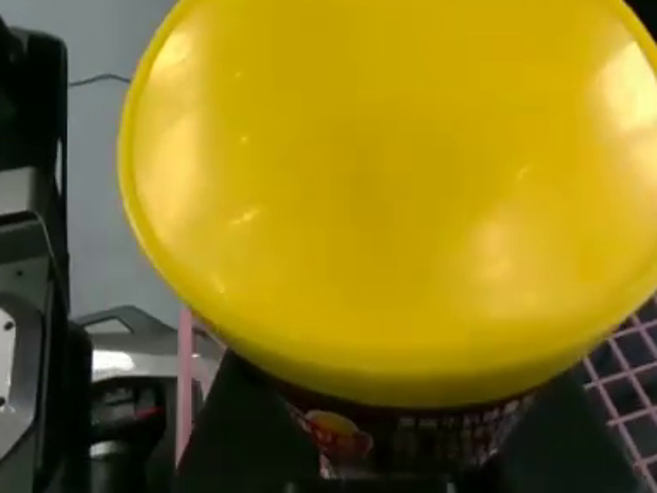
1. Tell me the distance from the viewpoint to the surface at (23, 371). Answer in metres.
0.396 metres or so.
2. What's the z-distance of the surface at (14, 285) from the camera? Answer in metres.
Depth: 0.442 metres.
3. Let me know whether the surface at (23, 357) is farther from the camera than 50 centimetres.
no
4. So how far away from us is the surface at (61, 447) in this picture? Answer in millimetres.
Roughly 418 millimetres.
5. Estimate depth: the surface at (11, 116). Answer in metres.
I'd say 0.530 metres.
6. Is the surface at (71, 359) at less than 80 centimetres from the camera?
yes
